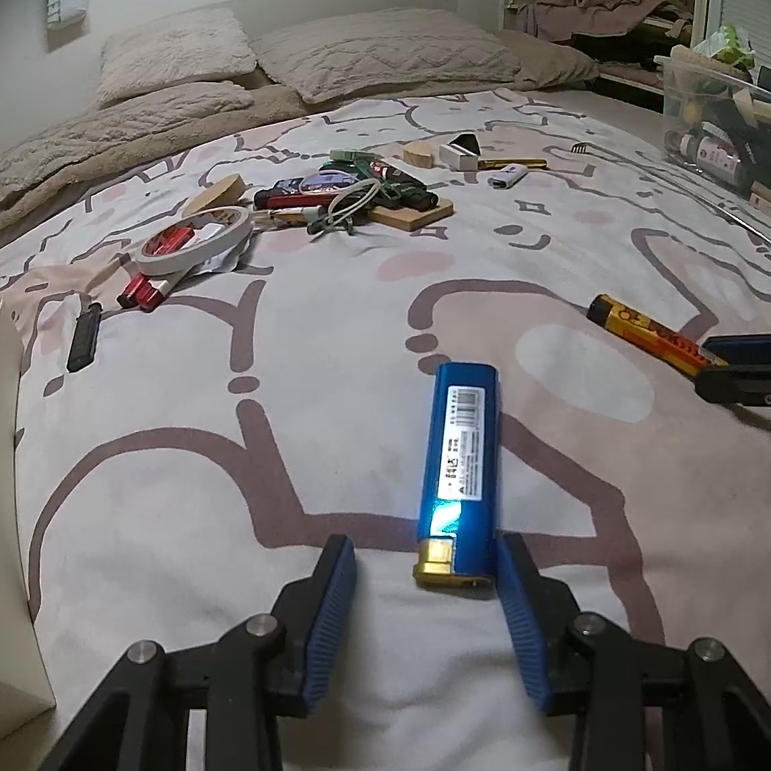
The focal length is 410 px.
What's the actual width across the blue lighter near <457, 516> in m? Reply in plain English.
Looks like 0.02 m.
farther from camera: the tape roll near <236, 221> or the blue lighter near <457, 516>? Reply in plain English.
The tape roll, it's more distant.
